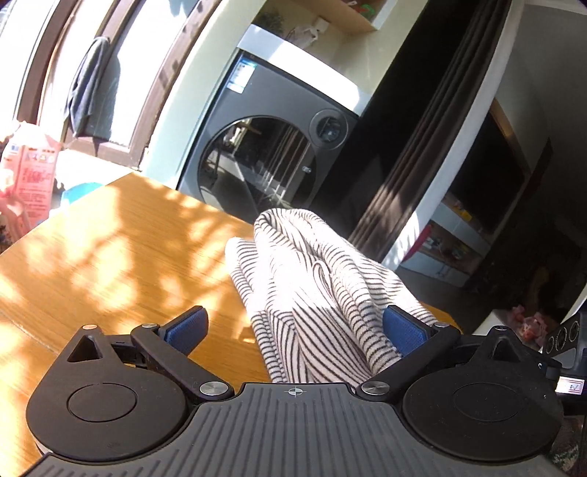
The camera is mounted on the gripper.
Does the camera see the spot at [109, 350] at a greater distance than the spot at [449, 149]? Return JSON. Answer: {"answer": false}
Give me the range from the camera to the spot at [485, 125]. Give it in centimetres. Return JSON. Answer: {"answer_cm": 207.1}
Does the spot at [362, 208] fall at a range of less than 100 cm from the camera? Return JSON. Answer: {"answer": false}
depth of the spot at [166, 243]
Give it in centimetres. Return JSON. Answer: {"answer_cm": 23.6}
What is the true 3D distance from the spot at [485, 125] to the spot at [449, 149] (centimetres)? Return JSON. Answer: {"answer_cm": 165.8}
